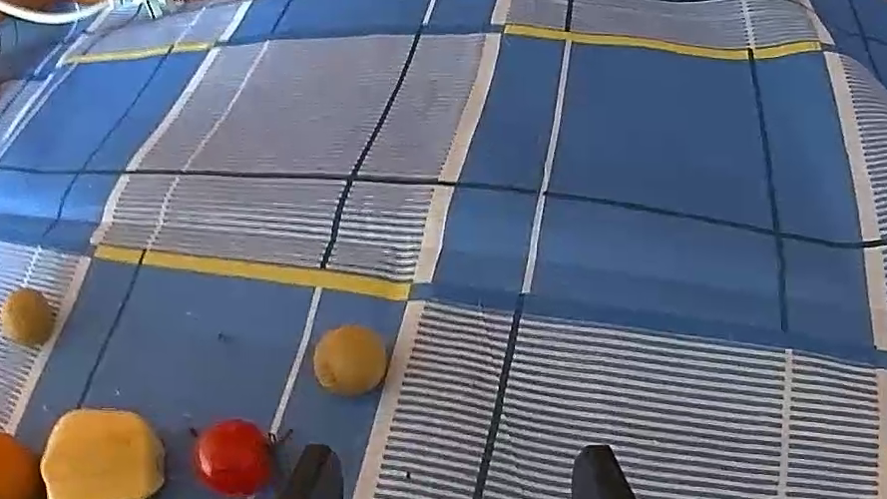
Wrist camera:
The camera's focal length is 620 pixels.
Would the robot find the small yellow fruit near (349, 357) too wide for its fingers, which open to 1 centimeter? yes
For reaching the small yellow fruit near (349, 357), does the small red round fruit near (232, 461) go up or down in the picture? up
Should the small red round fruit near (232, 461) go left or right if it is to be horizontally centred in this photo? right
